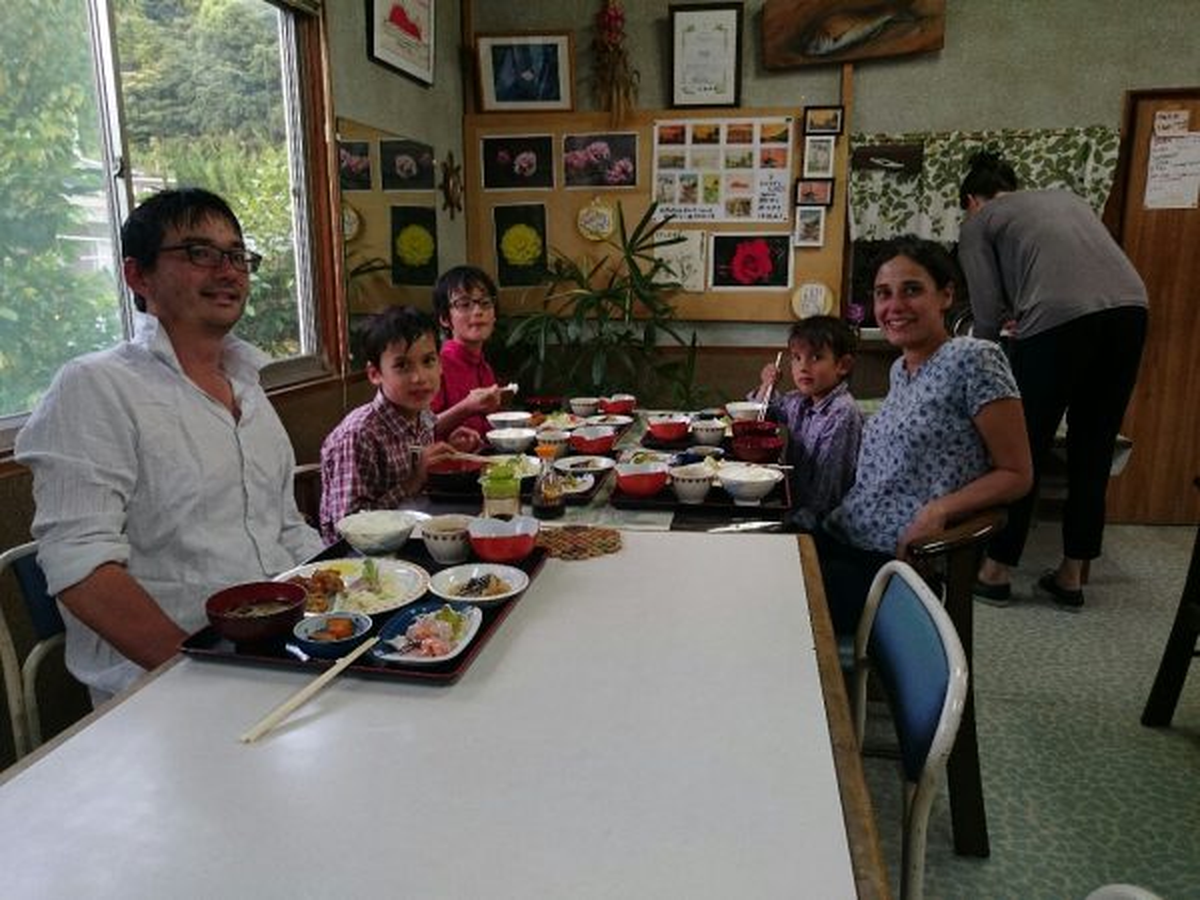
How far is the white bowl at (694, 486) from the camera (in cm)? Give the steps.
Endpoints: (669, 473), (714, 473)
Real size ~ 8.5 cm
Apparent size = 714 - 669 = 45 px
Focal length ~ 860 px
Distance = focal length * real size / apparent size = 860 * 8.5 / 45 = 162.4 cm
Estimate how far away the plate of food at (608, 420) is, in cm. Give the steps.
Endpoints: (584, 419), (632, 422)
Real size ~ 13.9 cm
Apparent size = sqrt((632 - 584)**2 + (422 - 419)**2) = 48 px
Distance = focal length * real size / apparent size = 860 * 13.9 / 48 = 249.0 cm
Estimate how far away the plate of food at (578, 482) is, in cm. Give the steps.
Endpoints: (562, 484), (595, 480)
Real size ~ 6.8 cm
Apparent size = sqrt((595 - 562)**2 + (484 - 480)**2) = 33 px
Distance = focal length * real size / apparent size = 860 * 6.8 / 33 = 177.2 cm
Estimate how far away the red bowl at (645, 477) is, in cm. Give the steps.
Endpoints: (615, 480), (668, 477)
Real size ~ 10.3 cm
Apparent size = sqrt((668 - 615)**2 + (480 - 477)**2) = 53 px
Distance = focal length * real size / apparent size = 860 * 10.3 / 53 = 167.1 cm
